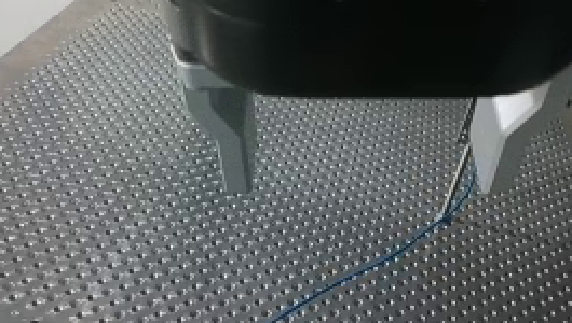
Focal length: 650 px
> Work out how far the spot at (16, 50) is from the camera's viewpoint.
roughly 0.893 metres
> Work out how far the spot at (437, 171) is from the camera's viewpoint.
roughly 0.809 metres
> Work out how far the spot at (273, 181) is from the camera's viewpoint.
roughly 0.747 metres
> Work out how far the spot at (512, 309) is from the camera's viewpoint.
roughly 0.638 metres
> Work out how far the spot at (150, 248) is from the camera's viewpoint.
roughly 0.637 metres
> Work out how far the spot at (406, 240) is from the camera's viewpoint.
roughly 0.700 metres
